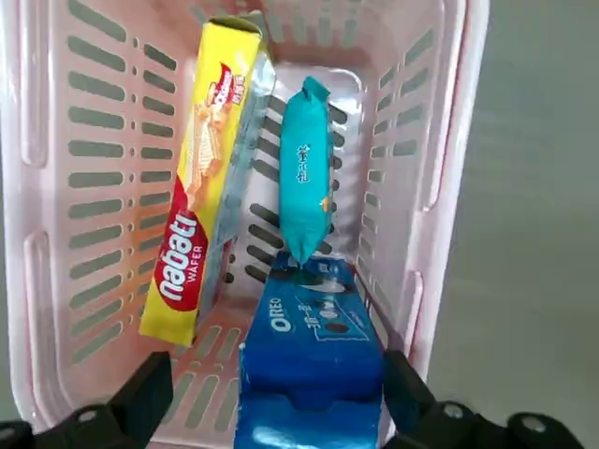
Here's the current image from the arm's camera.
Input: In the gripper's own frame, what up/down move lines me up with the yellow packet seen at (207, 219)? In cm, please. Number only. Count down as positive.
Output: -5
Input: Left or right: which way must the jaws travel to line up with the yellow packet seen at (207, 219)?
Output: left
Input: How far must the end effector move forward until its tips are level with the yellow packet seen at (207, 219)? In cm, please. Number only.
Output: 7
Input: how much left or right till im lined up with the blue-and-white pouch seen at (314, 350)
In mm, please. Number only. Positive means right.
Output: 14
